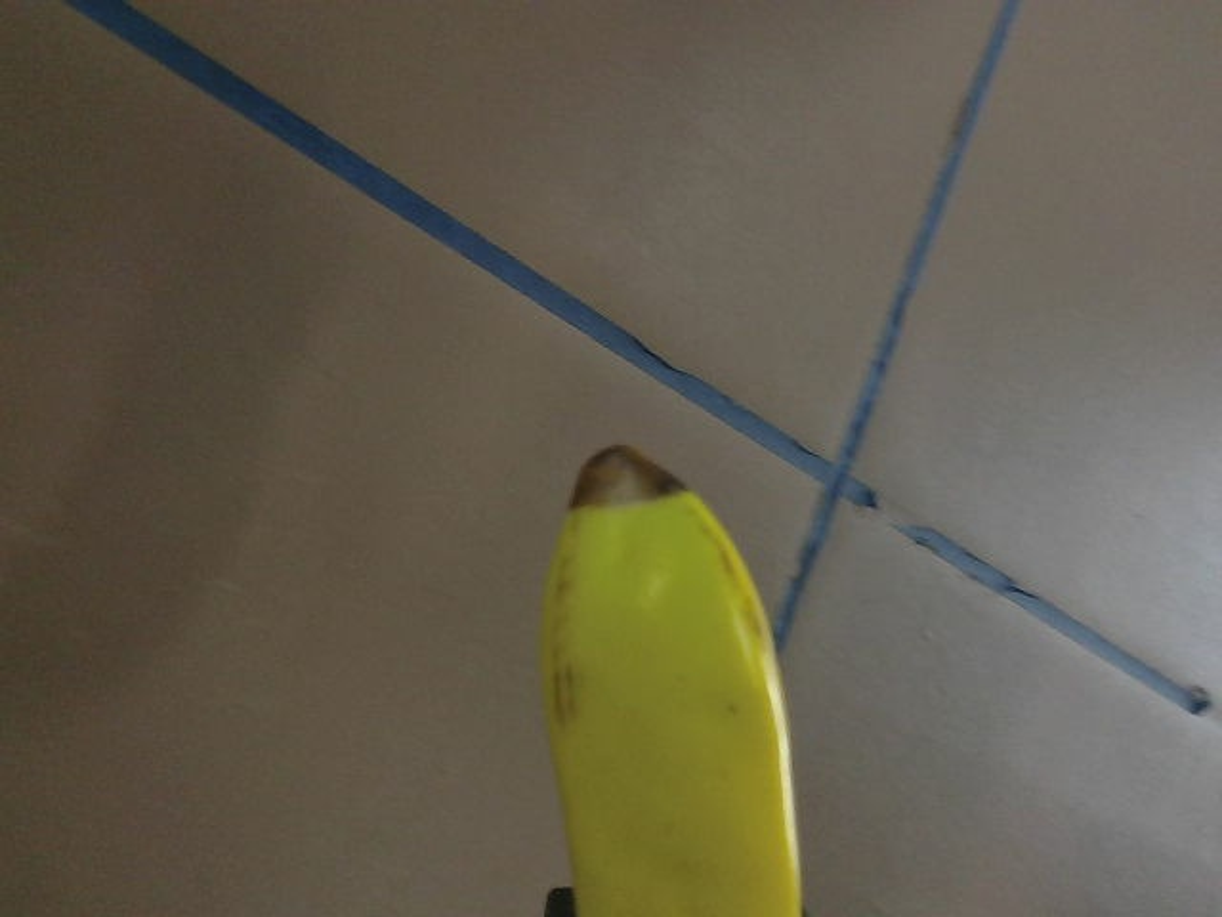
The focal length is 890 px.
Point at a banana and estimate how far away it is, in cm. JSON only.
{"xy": [669, 730], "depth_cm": 11.7}
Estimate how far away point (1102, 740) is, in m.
0.554
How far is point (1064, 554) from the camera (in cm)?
53.0
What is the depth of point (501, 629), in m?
0.350
